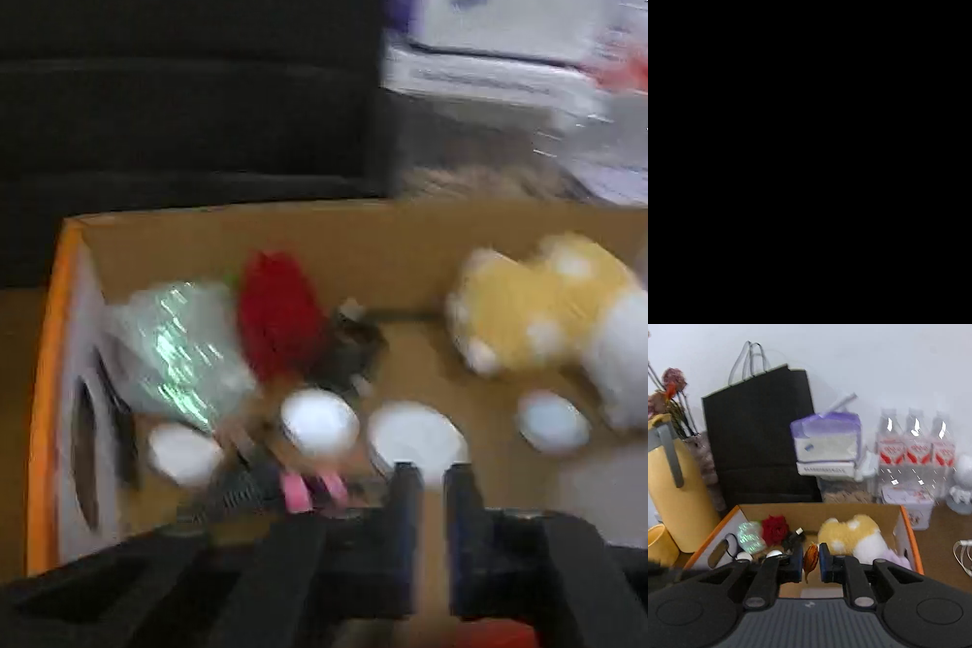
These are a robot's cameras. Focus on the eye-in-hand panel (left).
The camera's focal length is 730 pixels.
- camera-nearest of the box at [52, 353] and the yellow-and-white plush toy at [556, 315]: the box
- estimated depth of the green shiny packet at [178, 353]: 29 centimeters
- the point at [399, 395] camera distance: 34 centimeters
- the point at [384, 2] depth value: 33 centimeters
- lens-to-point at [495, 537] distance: 10 centimeters
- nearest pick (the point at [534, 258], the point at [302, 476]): the point at [302, 476]
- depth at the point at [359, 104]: 37 centimeters
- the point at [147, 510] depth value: 28 centimeters
